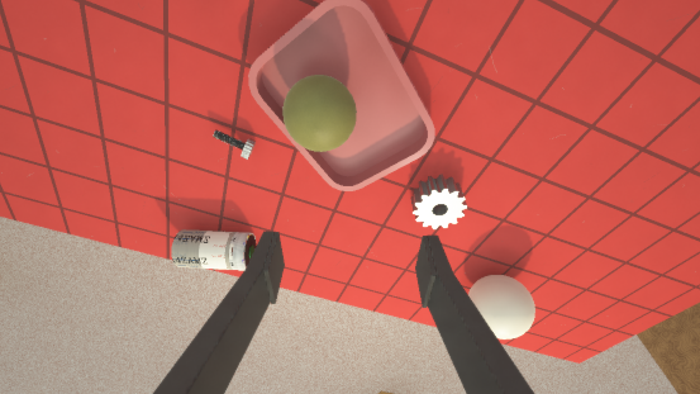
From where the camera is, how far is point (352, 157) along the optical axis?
225mm

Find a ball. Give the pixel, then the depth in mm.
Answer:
(319, 113), 163 mm

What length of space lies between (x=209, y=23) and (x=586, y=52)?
21.5 cm

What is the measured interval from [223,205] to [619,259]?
356 millimetres

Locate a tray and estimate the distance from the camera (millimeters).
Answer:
(366,76), 190 millimeters

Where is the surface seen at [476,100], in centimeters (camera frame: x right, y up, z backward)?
(8.0, 6.1, -19.9)

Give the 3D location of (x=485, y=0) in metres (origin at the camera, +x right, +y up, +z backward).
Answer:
(0.071, 0.103, -0.168)

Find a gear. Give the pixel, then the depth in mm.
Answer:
[434,195], 223 mm

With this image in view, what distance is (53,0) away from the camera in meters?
0.176

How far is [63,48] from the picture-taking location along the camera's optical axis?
0.191 m

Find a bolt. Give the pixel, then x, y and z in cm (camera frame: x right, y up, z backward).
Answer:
[237, 142], at (-7.8, 3.7, -21.5)

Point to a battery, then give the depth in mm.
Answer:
[213,250], 255 mm

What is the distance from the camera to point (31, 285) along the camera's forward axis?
6.265 feet

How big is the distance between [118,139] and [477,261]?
0.313 m

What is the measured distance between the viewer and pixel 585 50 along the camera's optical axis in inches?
7.07

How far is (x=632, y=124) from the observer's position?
0.205m

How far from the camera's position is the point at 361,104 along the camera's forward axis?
201 mm

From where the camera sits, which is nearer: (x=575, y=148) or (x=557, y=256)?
(x=575, y=148)

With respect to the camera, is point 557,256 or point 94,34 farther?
point 557,256

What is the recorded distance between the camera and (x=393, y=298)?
1.086ft

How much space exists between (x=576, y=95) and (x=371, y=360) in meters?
2.508

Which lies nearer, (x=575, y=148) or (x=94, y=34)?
(x=94, y=34)
